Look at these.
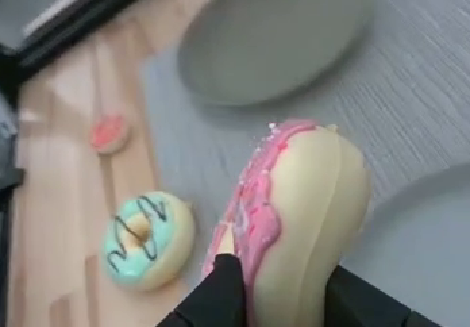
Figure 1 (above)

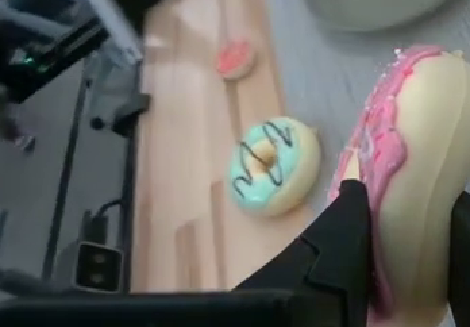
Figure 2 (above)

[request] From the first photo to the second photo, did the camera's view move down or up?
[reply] down
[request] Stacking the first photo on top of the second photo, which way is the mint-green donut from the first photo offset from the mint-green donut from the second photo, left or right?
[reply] left
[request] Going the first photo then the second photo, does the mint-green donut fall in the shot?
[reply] no
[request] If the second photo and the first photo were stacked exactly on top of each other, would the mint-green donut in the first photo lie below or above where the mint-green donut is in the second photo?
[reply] below
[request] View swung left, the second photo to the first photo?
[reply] no
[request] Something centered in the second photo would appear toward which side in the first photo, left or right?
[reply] left
